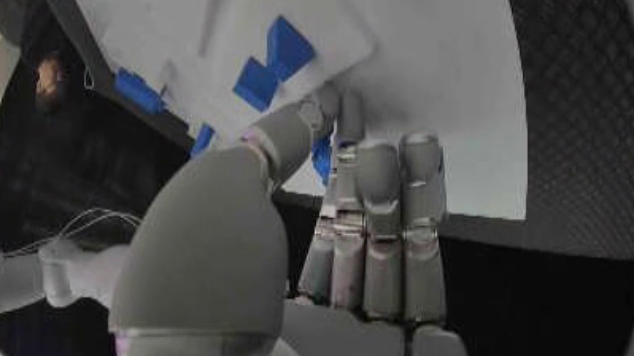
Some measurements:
width across the blue block at pixel [289, 51]: 1.8 cm.
the blue block at pixel [289, 51] camera distance: 8.5 cm.
